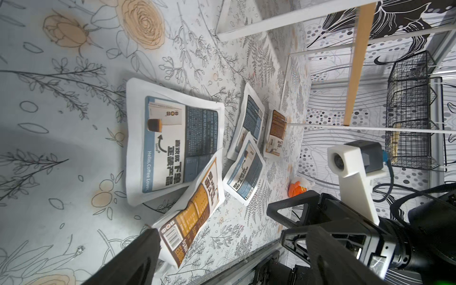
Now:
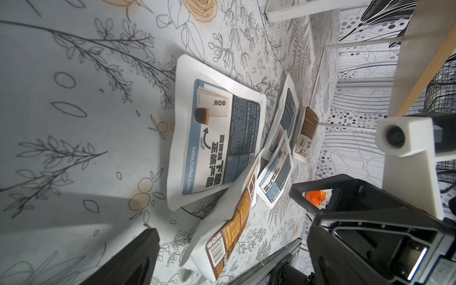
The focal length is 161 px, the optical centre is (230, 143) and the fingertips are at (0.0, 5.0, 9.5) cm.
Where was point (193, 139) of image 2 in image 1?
[148, 145]
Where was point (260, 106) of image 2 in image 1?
[218, 112]
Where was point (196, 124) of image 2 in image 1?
[149, 132]
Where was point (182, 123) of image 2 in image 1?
[135, 132]
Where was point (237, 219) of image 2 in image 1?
[190, 209]
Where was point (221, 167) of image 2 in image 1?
[179, 167]
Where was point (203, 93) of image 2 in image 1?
[154, 107]
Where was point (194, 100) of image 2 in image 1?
[146, 113]
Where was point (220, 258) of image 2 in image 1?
[177, 243]
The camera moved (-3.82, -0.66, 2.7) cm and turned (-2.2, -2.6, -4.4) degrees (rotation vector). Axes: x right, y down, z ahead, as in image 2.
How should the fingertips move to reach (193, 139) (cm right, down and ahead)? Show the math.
In image 1: (148, 145)
Lens distortion: small
Without the rotation = (148, 145) rotated by (2.2, 2.6, 4.4) degrees = (157, 133)
Parallax in x = 157 - 193 = -36 px
Pixels from centre = 157 - 230 = -73 px
Depth = (focal length × move right - pixels from centre × move ahead) / parallax = (161 × (-3.82) - (-73) × 2.7) / (-36) = (-615.02 - (-197.1)) / (-36) = -417.92 / (-36) = 11.6 cm
Right of the camera = (x - centre x) × depth / focal length = (193 - 230) × 11.6 / 161 = -2.7 cm
Down from the camera = (y - centre y) × depth / focal length = (139 - 143) × 11.6 / 161 = -0.3 cm
From the fingertips = (right, down, depth) - fingertips = (-2.7, -0.3, 11.6) - (0.0, 5.0, 9.5) = (-2.7, -5.3, 2.1) cm
If I closed now, would that point be between the fingertips? no
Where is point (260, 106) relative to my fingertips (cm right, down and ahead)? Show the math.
In image 1: (218, 112)
Lens distortion: small
Without the rotation = (218, 112) rotated by (2.2, 2.6, 4.4) degrees = (228, 105)
Parallax in x = 228 - 260 = -32 px
Pixels from centre = 228 - 230 = -2 px
Depth = (focal length × move right - pixels from centre × move ahead) / parallax = (161 × (-3.82) - (-2) × 2.7) / (-32) = (-615.02 - (-5.4)) / (-32) = -609.62 / (-32) = 19.1 cm
Right of the camera ≈ 3.6 cm
Down from the camera ≈ -4.1 cm
From the fingertips = (right, down, depth) - fingertips = (3.6, -4.1, 19.1) - (0.0, 5.0, 9.5) = (3.6, -9.1, 9.6) cm
If I closed now, would that point be between the fingertips? no
